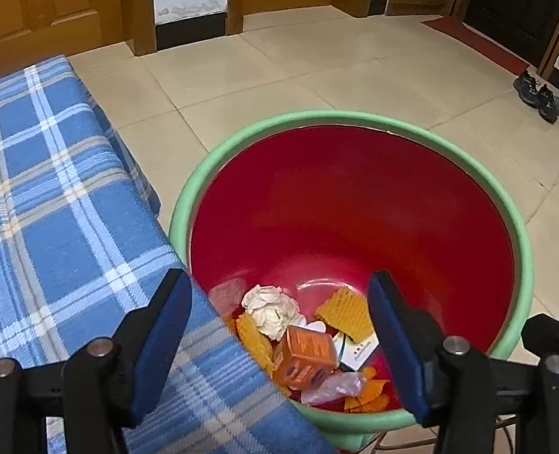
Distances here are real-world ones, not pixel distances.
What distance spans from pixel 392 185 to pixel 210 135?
85.9 cm

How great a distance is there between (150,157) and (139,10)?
713 millimetres

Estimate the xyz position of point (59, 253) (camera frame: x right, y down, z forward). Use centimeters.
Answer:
(-11.6, 1.7, 16.5)

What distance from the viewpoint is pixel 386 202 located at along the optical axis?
34.3cm

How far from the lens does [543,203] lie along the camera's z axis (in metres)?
1.052

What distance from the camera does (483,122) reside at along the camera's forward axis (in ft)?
4.319

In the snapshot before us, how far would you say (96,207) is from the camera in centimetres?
18.4

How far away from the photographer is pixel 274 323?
39.6cm

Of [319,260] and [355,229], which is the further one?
[319,260]

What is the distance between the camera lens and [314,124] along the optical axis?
286mm

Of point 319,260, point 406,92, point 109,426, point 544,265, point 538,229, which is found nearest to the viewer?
point 109,426

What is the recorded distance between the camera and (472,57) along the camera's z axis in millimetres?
1770

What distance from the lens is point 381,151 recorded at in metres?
0.301

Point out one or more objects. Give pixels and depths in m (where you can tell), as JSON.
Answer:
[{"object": "crumpled paper ball", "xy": [271, 309], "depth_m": 0.398}, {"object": "orange box", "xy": [306, 360]}]

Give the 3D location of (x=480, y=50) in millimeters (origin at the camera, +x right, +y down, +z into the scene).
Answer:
(1324, -1114, 1871)

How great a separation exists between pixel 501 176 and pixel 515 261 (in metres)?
1.123

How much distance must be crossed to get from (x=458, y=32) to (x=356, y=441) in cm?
265.5

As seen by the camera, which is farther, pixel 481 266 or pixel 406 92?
pixel 406 92
